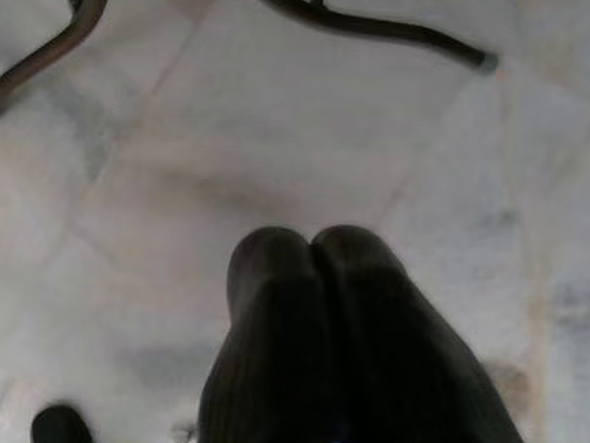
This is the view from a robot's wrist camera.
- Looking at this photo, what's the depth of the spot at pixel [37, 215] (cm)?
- 66.6 centimetres
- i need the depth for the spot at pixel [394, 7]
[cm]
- 68.5 centimetres
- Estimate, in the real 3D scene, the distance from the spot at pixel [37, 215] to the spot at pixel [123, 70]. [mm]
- 210 millimetres
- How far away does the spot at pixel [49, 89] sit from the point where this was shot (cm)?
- 68.9 centimetres
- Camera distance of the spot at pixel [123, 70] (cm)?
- 68.5 centimetres
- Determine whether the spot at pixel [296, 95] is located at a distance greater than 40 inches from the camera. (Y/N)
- N
